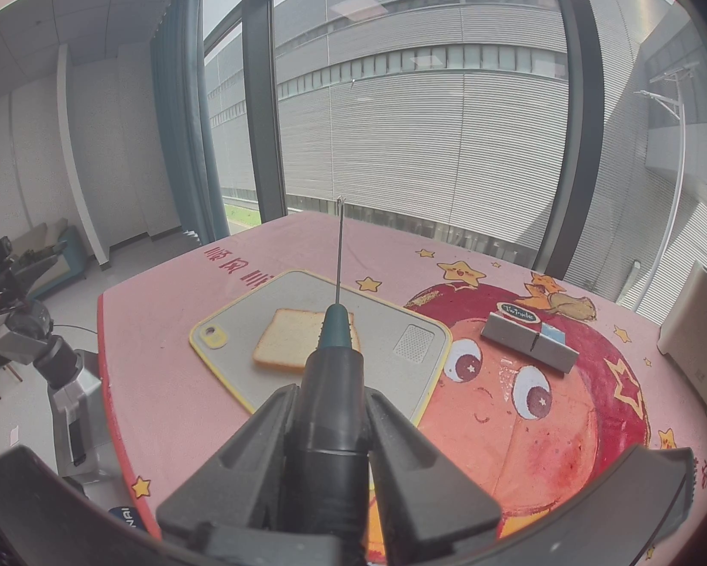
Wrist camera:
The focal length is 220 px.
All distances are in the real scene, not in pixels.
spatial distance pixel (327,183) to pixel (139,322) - 100.4 cm
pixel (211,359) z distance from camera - 19.6 cm
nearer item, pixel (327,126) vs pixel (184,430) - pixel (184,430)
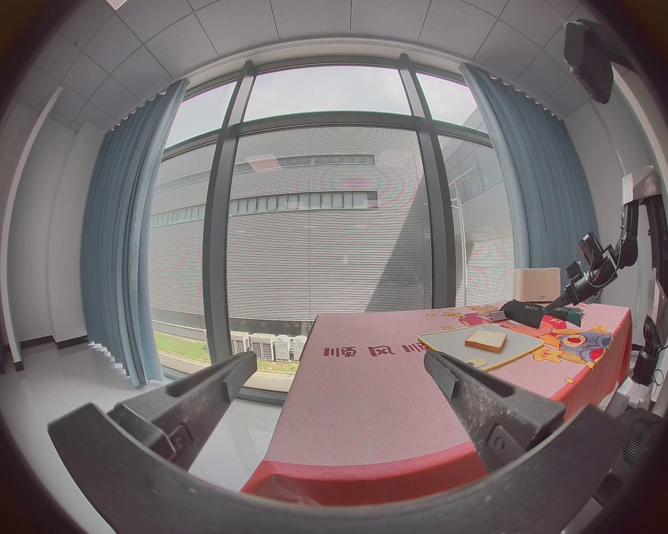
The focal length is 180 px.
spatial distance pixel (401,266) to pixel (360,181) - 58.3 cm
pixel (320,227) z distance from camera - 106.7 cm
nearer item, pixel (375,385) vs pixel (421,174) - pixel (375,385)
